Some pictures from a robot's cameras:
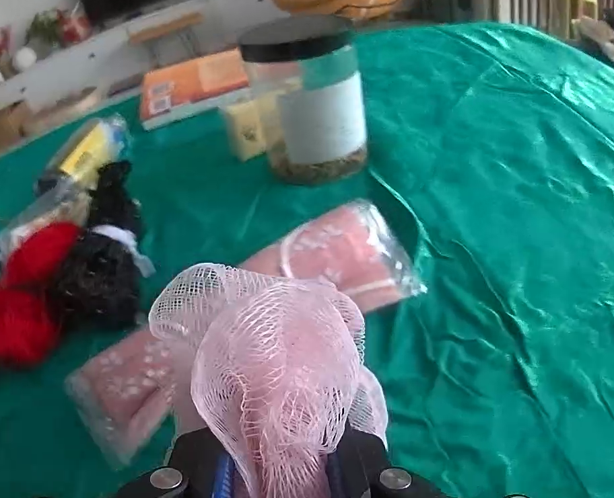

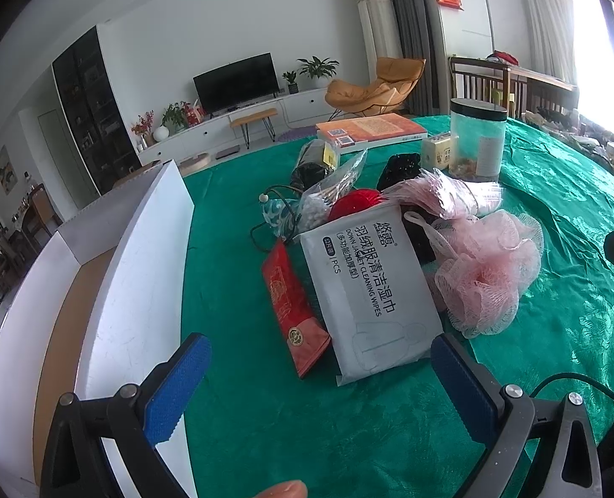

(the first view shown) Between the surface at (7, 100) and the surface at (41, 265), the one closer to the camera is the surface at (41, 265).
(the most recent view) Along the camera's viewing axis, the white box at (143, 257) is 20.9 centimeters out.
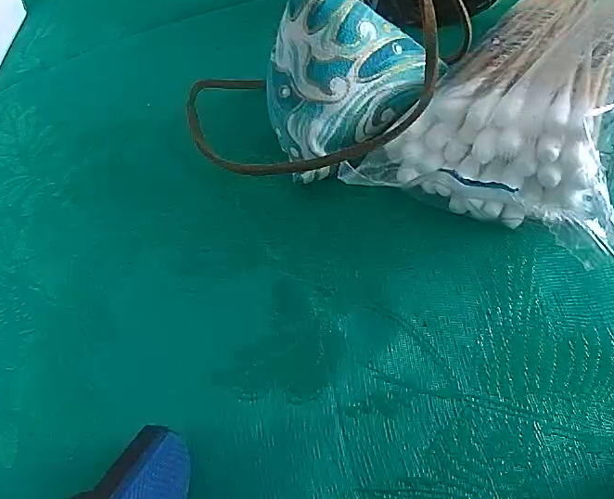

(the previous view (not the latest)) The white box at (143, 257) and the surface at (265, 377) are 15.5 centimeters apart.
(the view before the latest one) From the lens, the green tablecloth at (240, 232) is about 33.6 centimeters away.
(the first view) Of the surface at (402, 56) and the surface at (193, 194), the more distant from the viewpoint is the surface at (402, 56).
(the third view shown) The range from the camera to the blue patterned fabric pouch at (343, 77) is 13.1 centimeters.
